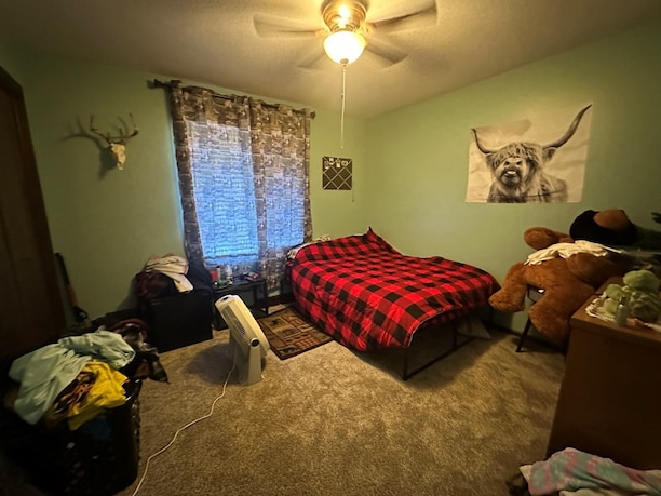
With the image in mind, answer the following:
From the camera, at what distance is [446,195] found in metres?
3.00

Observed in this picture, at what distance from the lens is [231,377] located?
6.46 feet

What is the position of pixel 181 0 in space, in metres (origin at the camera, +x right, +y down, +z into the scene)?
(-0.85, -1.41, 1.54)

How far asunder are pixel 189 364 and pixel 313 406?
1.11m

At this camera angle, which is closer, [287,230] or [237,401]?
[237,401]

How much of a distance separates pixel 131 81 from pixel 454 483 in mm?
3651

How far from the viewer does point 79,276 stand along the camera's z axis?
7.69 feet

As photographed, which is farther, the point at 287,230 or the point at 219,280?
the point at 287,230

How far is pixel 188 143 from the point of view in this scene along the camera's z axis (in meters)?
2.57

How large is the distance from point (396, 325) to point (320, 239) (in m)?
1.92

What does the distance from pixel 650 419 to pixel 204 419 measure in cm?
208

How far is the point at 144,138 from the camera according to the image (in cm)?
247

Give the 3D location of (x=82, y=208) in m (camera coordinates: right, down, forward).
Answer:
(-2.12, -0.34, 2.29)

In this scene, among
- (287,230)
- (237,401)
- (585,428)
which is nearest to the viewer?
(585,428)

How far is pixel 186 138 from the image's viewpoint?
100 inches

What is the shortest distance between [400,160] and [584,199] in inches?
75.3

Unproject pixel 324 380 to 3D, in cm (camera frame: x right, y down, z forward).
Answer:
(-4, 97, 194)

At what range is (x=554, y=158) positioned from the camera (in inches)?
87.5

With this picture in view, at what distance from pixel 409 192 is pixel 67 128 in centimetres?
339

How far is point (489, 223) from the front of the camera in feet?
8.76

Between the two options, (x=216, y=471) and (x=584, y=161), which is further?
(x=584, y=161)

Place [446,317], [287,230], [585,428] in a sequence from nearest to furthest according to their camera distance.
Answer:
[585,428], [446,317], [287,230]

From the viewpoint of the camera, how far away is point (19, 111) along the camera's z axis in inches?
77.7
